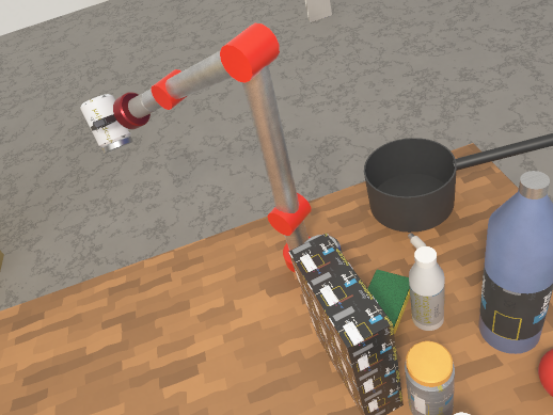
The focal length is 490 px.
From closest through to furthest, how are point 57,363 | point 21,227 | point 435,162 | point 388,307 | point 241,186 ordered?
point 388,307 < point 57,363 < point 435,162 < point 241,186 < point 21,227

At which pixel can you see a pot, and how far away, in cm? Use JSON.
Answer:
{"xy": [425, 175], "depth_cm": 102.1}

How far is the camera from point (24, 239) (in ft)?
7.597

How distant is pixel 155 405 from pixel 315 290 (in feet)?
1.236

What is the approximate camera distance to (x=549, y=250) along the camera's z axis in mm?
561

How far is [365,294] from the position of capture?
593 millimetres

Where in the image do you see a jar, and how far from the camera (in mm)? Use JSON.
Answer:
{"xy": [109, 132], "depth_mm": 1050}

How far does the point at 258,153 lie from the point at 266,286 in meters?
1.504

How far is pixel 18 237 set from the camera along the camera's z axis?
2.336m

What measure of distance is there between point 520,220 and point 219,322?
53.9 centimetres

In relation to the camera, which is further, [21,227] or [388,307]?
[21,227]

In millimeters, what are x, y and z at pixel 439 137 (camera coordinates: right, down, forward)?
(716, -309, 2144)

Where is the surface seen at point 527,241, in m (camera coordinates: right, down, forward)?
(0.291, 0.039, 0.561)

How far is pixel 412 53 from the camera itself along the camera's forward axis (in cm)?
268.0

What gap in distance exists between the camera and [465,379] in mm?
713

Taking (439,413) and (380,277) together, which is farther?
(380,277)

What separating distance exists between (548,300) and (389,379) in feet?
0.774

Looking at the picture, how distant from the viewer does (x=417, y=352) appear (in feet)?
2.033

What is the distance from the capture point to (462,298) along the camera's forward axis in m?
0.806
